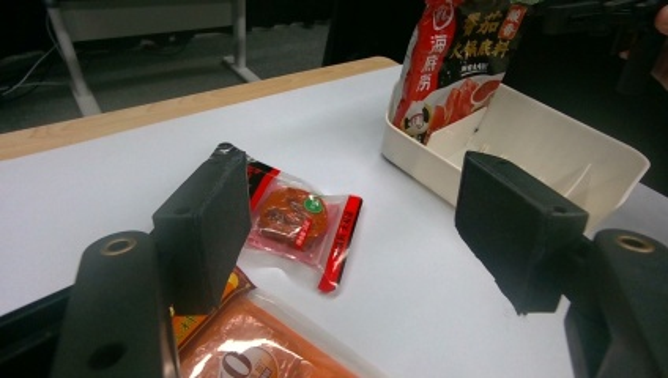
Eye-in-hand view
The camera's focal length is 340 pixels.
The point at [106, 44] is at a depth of 1.79 m.
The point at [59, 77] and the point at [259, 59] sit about 0.98 m from each other.
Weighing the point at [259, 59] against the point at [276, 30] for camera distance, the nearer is the point at [259, 59].
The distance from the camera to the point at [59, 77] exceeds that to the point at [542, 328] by 1.27 m.
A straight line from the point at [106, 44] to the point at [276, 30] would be 1.07 m long.
